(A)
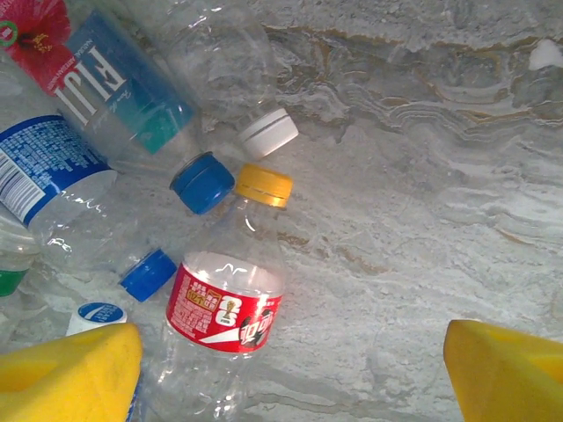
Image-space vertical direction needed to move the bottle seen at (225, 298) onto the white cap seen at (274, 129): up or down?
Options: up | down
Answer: up
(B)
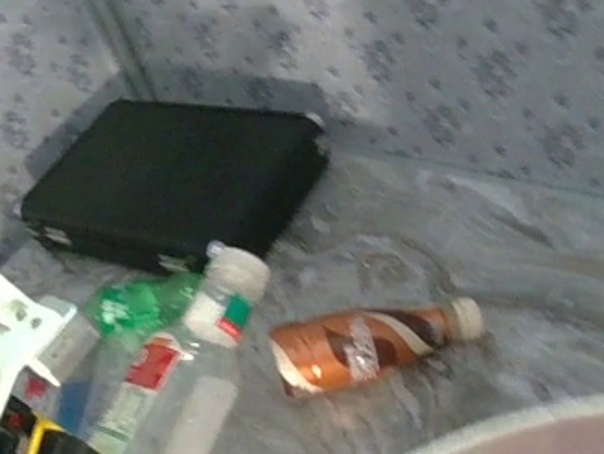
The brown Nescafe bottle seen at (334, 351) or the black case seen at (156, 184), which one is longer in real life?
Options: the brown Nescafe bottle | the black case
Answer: the black case
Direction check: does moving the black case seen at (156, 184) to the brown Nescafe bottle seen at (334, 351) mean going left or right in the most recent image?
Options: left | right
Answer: right
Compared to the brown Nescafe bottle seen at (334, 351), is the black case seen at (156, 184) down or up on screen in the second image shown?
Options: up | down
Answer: up
